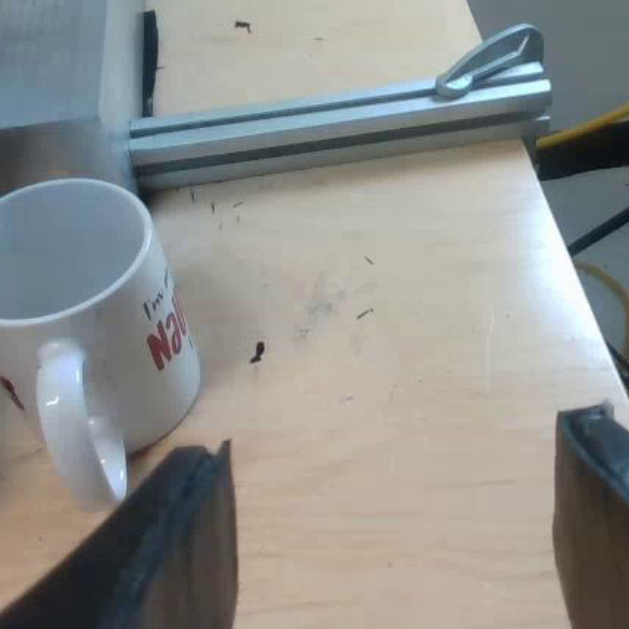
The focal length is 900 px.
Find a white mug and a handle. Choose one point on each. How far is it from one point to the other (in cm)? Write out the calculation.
White mug: at (56, 282), depth ≈ 40.6 cm
Handle: at (85, 446), depth ≈ 32.2 cm
Offset in the image plane ≈ 7.1 cm
Depth offset = 40.6 − 32.2 = 8.4 cm
Distance = √(offset in the image plane² + depth offset²) = √(7.1² + 8.4²) = 11.0 cm
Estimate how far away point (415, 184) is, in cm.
50.8
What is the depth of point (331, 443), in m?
0.395
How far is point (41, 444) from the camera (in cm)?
40.5
